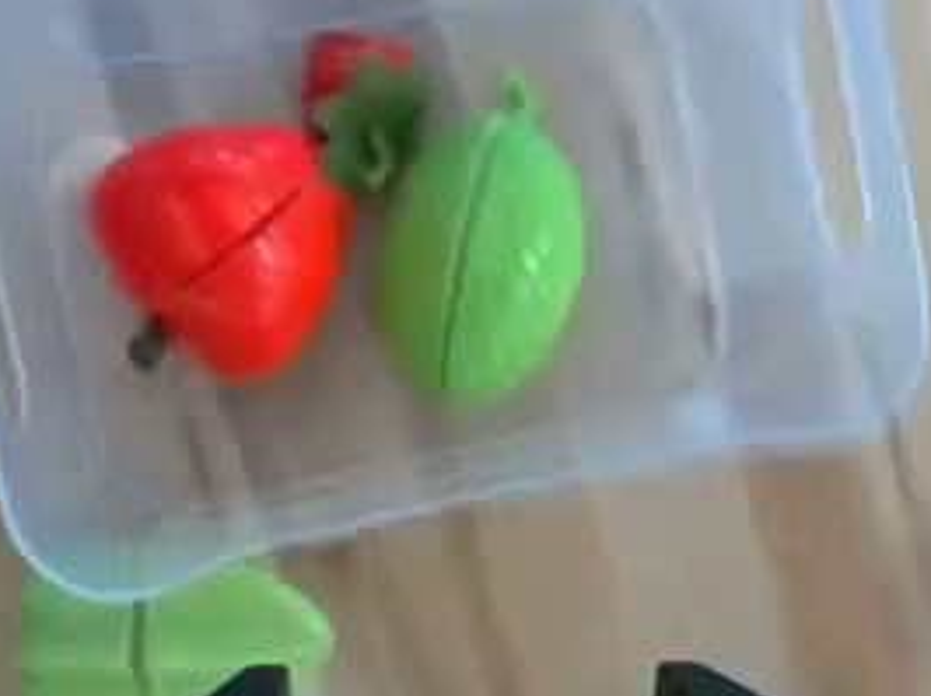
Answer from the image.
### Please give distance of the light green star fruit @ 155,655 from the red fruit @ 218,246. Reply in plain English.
The segment joining the light green star fruit @ 155,655 and the red fruit @ 218,246 has a length of 100 millimetres.

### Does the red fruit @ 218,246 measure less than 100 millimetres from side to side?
Yes

